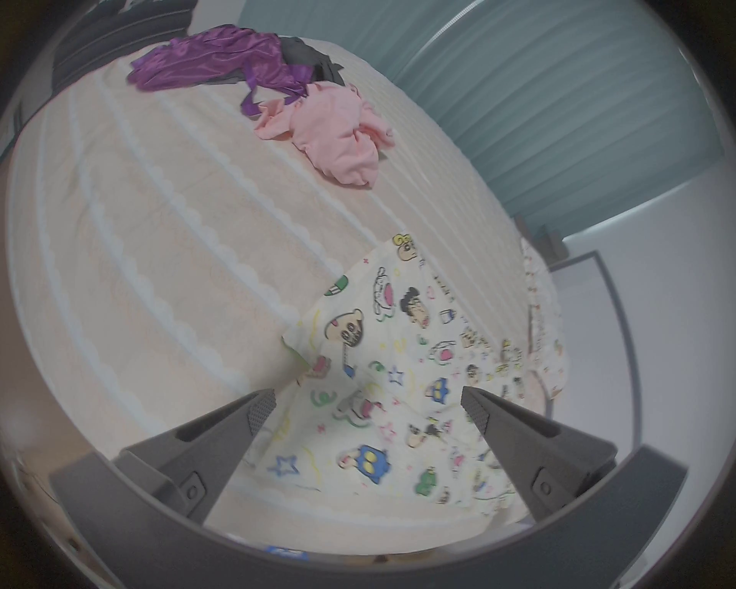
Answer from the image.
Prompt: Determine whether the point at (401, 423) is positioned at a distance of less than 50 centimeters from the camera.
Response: yep

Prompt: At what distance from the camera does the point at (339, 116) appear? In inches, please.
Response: Roughly 8.5 inches from the viewpoint.

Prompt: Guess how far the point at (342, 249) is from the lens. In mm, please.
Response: It's about 241 millimeters away.

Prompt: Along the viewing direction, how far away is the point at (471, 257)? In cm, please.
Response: 45.3 centimeters.

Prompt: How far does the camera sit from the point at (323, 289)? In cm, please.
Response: It's about 21.2 centimeters away.

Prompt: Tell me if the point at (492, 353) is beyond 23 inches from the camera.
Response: nope

